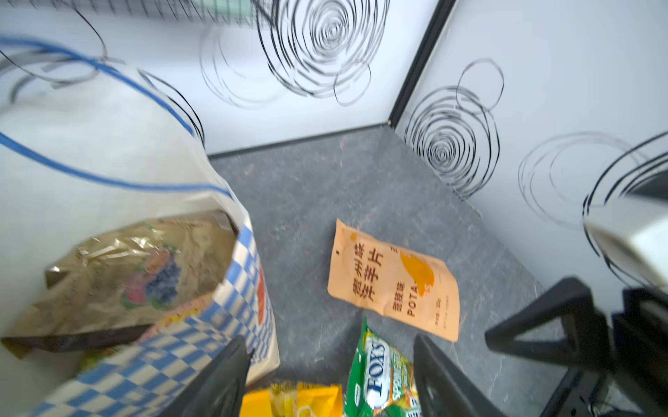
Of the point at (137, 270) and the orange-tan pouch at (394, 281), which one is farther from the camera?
Between the orange-tan pouch at (394, 281) and the point at (137, 270), the one lying at greater depth is the orange-tan pouch.
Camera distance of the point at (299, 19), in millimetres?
The scene depth at the point at (299, 19) is 477 millimetres.
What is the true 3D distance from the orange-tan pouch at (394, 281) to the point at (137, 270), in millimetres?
The 3D distance between the orange-tan pouch at (394, 281) and the point at (137, 270) comes to 394 millimetres.
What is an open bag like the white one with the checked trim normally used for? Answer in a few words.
Holding and carrying items
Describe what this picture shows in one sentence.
A dark gripper reaches over a grey surface with several snack packets on it, beside an open white bag with blue-and-white checked trim and in front of white walls marked with black circular scribbles.
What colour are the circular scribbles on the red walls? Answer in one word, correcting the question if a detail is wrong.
White
